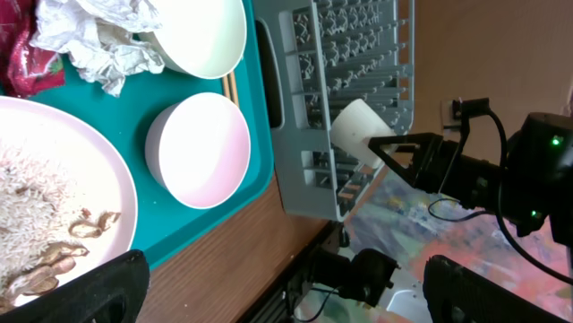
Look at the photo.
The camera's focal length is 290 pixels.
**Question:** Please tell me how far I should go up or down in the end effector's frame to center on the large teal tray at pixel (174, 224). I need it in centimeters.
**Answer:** Down: 13.7 centimeters

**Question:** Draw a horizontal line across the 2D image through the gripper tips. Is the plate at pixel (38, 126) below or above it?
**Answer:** Above

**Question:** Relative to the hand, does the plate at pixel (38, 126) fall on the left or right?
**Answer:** Left

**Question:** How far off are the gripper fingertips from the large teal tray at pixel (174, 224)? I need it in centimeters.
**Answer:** 27.0 centimeters

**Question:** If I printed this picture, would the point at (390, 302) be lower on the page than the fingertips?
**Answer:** Yes

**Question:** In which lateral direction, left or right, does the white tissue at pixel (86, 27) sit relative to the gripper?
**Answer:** Left

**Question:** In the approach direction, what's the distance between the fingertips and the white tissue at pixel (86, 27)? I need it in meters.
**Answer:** 0.153 meters

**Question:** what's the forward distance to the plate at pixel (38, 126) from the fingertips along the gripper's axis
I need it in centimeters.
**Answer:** 12.8 centimeters

